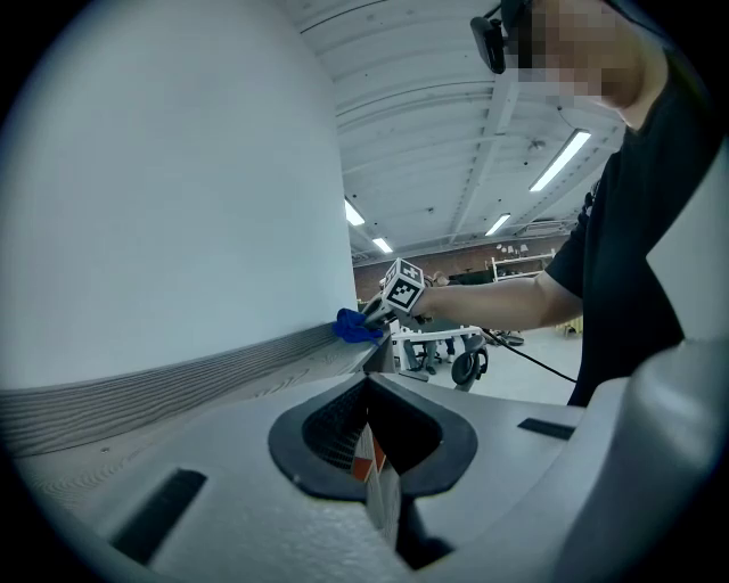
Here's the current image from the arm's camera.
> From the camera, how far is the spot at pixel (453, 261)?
13.9 feet
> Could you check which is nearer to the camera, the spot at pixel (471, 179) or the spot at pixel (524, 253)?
the spot at pixel (471, 179)
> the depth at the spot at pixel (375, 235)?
12.2 feet
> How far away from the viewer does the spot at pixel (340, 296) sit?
1.8 feet
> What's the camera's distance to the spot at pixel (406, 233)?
12.6 feet
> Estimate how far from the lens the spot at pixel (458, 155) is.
5.2 feet
